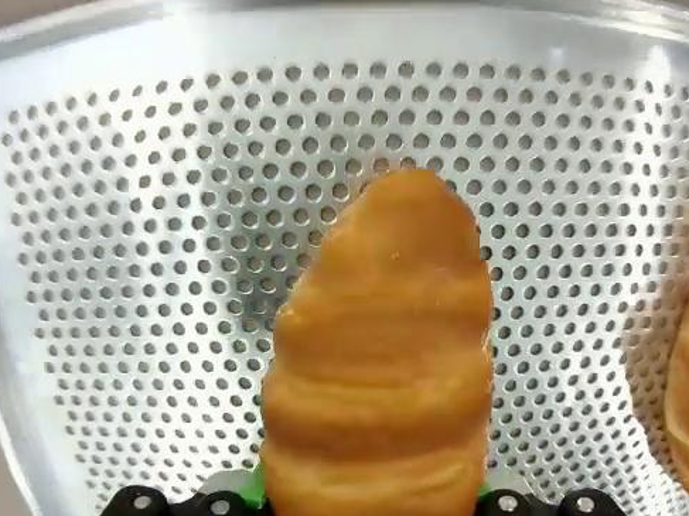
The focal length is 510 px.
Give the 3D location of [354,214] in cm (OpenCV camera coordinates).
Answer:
(0.2, -0.9, 10.3)

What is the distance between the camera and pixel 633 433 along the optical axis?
0.587 feet

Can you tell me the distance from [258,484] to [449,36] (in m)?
0.13

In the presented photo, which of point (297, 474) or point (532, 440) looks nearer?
point (297, 474)

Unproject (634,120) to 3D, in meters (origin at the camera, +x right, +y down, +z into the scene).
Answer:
(0.094, -0.047, 0.146)

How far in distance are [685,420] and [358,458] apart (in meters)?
0.14

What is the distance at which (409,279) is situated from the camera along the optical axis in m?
0.10

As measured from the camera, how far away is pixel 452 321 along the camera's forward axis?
0.10 meters

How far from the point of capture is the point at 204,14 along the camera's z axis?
13.6 centimetres

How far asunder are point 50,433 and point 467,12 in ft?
0.71

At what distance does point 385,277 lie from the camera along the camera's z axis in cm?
9.8

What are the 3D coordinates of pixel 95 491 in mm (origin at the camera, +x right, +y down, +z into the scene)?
(-107, 97, 184)

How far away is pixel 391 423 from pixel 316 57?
0.10 meters

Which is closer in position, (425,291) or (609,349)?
(425,291)

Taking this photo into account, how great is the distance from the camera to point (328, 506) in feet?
0.31

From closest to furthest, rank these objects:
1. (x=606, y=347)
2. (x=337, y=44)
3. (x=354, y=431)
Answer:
(x=354, y=431) → (x=337, y=44) → (x=606, y=347)

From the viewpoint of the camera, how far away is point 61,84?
141 mm

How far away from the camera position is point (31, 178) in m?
0.15

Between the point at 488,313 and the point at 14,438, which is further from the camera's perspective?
the point at 14,438

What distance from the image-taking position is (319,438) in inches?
3.81

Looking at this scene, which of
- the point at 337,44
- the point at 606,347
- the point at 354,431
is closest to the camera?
the point at 354,431

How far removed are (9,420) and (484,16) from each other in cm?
22.6

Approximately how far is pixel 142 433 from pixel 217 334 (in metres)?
0.05
